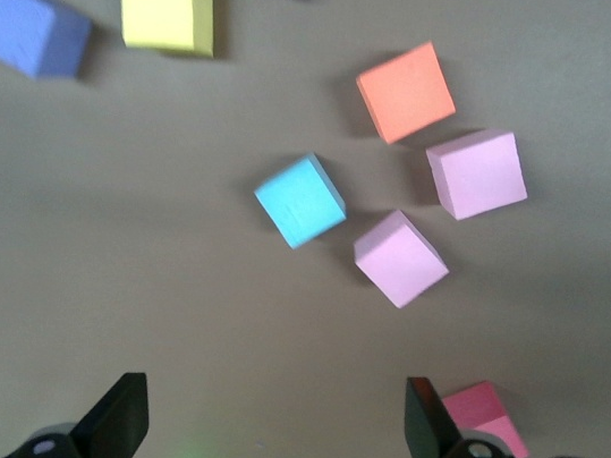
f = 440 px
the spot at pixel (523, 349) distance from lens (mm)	485
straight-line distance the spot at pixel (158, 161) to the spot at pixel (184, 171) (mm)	29
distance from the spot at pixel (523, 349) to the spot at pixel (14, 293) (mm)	594
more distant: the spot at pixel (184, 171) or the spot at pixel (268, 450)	spot at pixel (268, 450)
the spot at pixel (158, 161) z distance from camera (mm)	456
